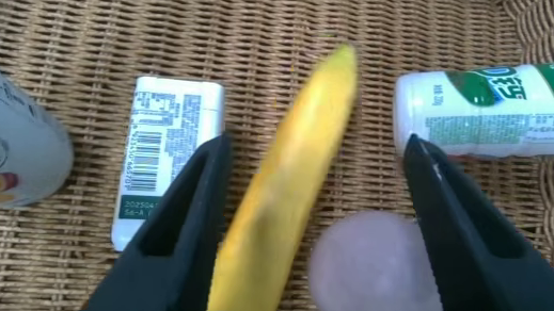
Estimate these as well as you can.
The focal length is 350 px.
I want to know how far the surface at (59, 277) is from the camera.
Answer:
17.6 cm from the camera.
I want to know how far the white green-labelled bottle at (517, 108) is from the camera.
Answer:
17.0 cm from the camera.
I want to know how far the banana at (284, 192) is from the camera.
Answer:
17.4 cm from the camera.
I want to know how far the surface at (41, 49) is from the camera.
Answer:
20.7 cm from the camera.
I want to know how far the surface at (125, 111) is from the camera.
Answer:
20.5 cm from the camera.
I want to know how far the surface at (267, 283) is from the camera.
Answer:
16.3 cm from the camera.
